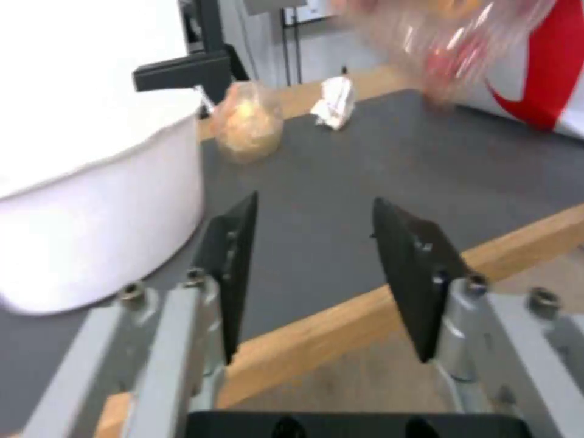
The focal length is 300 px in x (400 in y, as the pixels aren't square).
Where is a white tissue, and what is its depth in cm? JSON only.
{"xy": [333, 110], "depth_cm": 46.1}
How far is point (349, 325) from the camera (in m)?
0.190
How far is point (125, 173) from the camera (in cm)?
20.0
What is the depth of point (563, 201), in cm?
26.1
